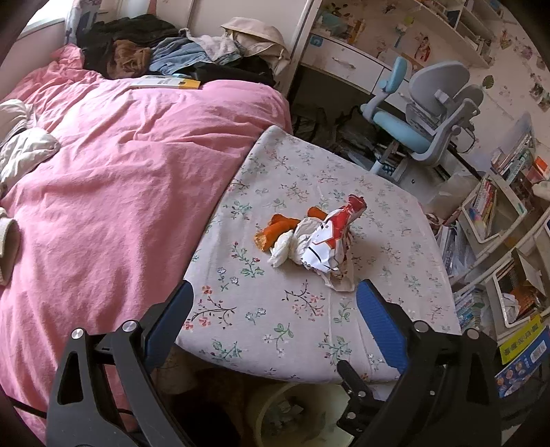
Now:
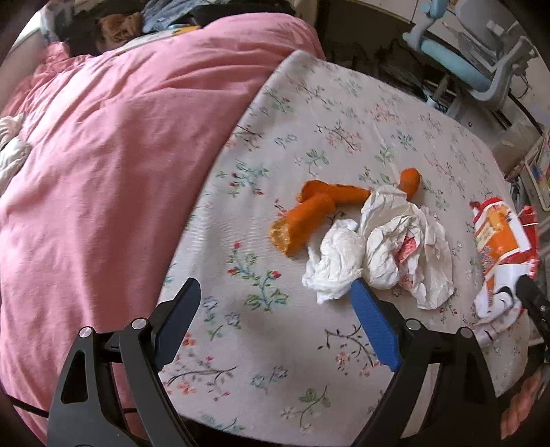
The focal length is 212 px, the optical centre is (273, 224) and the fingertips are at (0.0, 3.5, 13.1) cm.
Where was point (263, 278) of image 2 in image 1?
[250, 261]
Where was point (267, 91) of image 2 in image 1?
[252, 158]
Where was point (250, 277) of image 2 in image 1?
[243, 259]
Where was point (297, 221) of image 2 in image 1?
[269, 232]
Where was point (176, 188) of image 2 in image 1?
[201, 208]
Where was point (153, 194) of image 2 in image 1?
[188, 208]
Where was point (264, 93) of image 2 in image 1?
[250, 159]
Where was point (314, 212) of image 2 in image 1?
[279, 229]
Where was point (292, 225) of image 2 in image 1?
[266, 235]
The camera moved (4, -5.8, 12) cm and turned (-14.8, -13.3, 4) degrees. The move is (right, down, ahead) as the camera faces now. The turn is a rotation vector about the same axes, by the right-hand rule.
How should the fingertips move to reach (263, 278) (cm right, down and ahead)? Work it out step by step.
In image 1: (250, 261)
Lens distortion: small
Without the rotation = (250, 261) rotated by (14.8, 13.3, -4) degrees = (300, 205)
Shift in y = 205 − 278 = -73 px
Pixels from centre = 205 − 224 = -19 px
Depth = (focal length × move down − pixels from centre × move ahead) ÷ shift = (212 × (-5.8) − (-19) × 12) ÷ (-73) = (-1229.6 − (-228)) ÷ (-73) = -1001.6 ÷ (-73) = 13.7 cm
Right of the camera = (x − centre x) × depth ÷ focal length = (263 − 273) × 13.7 ÷ 212 = -0.6 cm
Down from the camera = (y − centre y) × depth ÷ focal length = (278 − 224) × 13.7 ÷ 212 = 3.5 cm
Offset = (right, down, depth) − fingertips = (-0.6, 3.5, 13.7) − (0.0, 3.5, 13.1) = (-0.6, 0.0, 0.6) cm
Would closing now pinch that exact spot? maybe
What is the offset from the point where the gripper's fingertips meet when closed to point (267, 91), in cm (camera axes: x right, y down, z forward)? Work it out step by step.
In image 1: (252, 158)
Lens distortion: large, but it has little effect on this depth
Without the rotation = (252, 158) rotated by (14.8, 13.3, -4) degrees = (295, 91)
Shift in x = 295 − 267 = 28 px
Pixels from centre = 295 − 273 = 22 px
Depth = (focal length × move right − pixels from centre × move ahead) ÷ shift = (212 × 4 − 22 × 12) ÷ 28 = (848 − 264) ÷ 28 = 584 ÷ 28 = 20.9 cm
Right of the camera ≈ -0.7 cm
Down from the camera ≈ -15.1 cm
Offset = (right, down, depth) − fingertips = (-0.7, -15.1, 20.9) − (0.0, 3.5, 13.1) = (-0.7, -18.6, 7.8) cm
Would closing now pinch that exact spot? no
